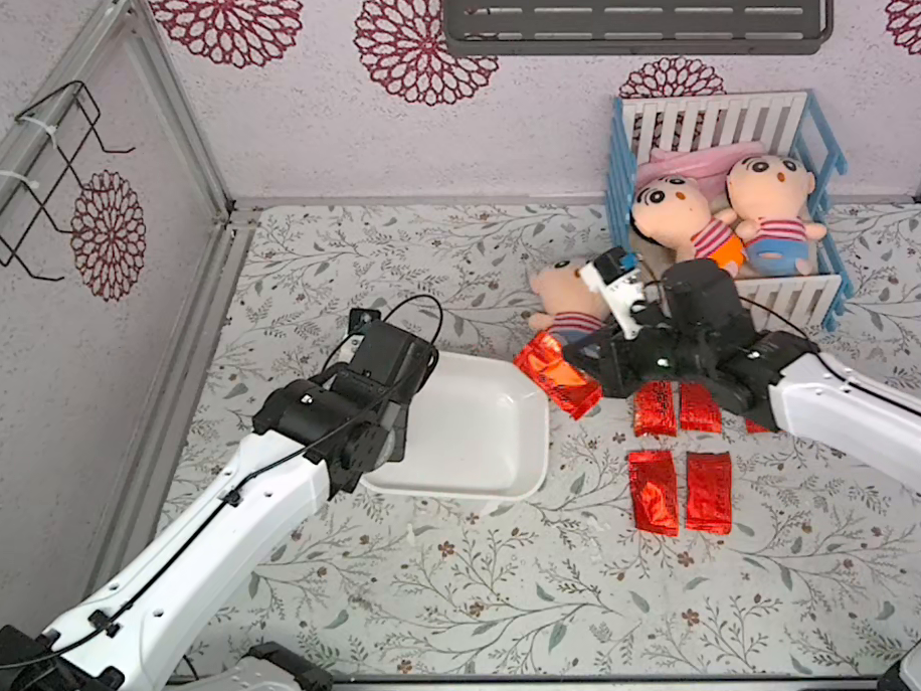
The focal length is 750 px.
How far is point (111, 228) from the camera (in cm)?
97.9
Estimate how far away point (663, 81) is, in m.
1.133
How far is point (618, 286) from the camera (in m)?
0.773
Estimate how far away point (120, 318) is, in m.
1.012
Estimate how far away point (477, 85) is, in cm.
111.9
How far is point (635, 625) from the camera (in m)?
0.824
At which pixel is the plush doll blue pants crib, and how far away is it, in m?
(773, 191), 1.027 m
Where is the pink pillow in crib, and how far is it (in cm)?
(707, 166), 113.6 cm
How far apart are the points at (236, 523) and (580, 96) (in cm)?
82.4
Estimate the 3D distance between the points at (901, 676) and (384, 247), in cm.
86.5
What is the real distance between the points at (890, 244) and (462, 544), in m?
0.803
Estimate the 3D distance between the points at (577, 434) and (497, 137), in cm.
49.1
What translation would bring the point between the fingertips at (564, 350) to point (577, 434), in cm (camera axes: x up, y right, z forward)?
-12.2, 2.1, 12.5
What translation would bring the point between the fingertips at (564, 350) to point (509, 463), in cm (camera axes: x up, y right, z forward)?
-15.1, -6.7, 9.1
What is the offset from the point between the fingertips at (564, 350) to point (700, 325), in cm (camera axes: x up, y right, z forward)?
4.0, 12.1, -15.9
